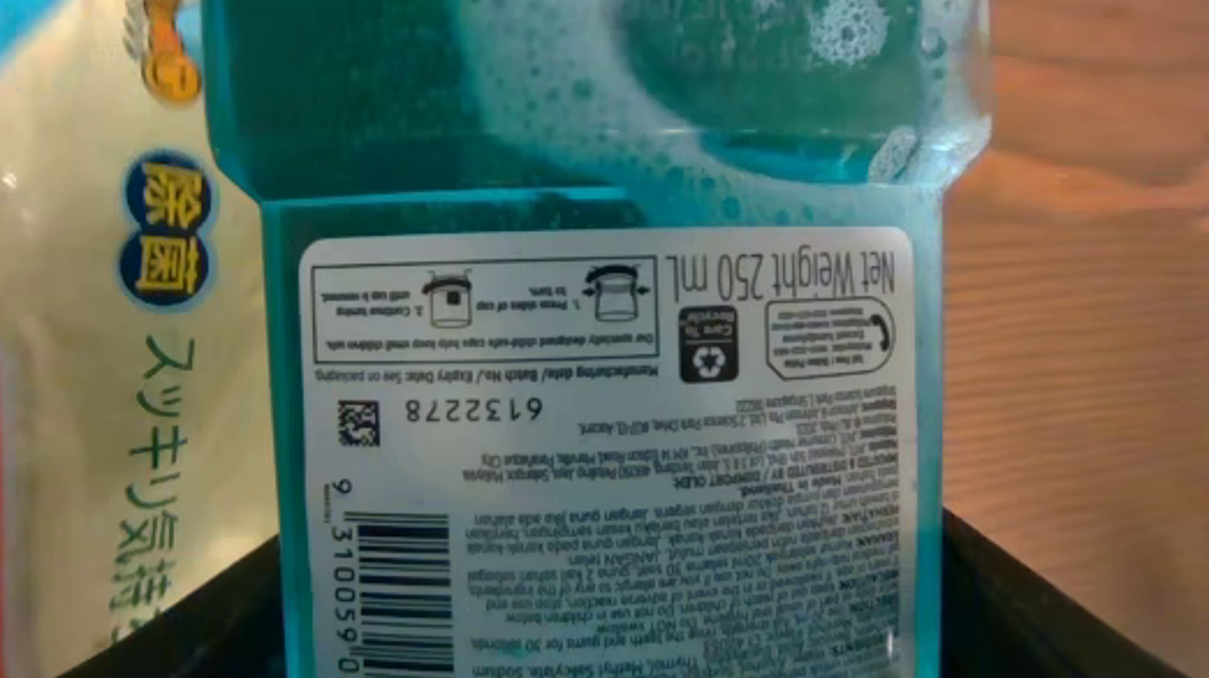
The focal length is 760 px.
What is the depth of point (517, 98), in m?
0.066
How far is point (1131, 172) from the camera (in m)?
0.235
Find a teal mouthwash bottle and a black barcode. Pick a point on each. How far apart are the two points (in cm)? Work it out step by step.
Teal mouthwash bottle: at (601, 89), depth ≈ 6.7 cm
Black barcode: at (406, 609), depth ≈ 6.6 cm
Offset in the image plane ≈ 4.9 cm
Depth offset = 6.7 − 6.6 = 0.1 cm
Distance = √(offset in the image plane² + depth offset²) = √(4.9² + 0.1²) = 4.9 cm
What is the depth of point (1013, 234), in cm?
21.1
